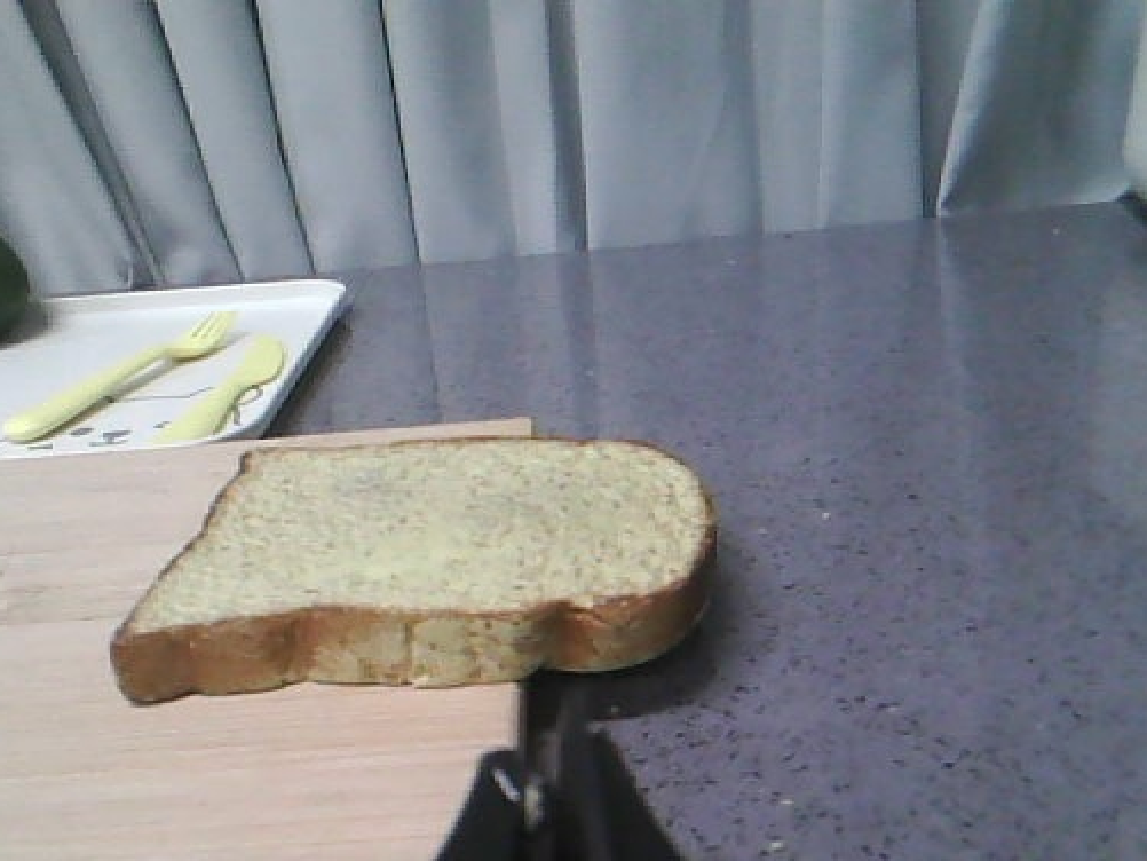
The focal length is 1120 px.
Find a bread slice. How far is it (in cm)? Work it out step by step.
Position in the image: (433, 562)
Opposite edges: (156, 578), (714, 546)
Span in pixels = sqrt((714 - 156)^2 + (578 - 546)^2) = 559 px
Physical span ≈ 14.2 cm
Distance from the camera = focal length * physical span / span in pixels = 1120 * 14.2 / 559 = 28.5 cm
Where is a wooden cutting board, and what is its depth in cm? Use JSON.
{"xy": [12, 823], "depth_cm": 23.3}
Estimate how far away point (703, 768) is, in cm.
25.3
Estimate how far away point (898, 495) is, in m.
0.371
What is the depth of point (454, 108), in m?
0.722
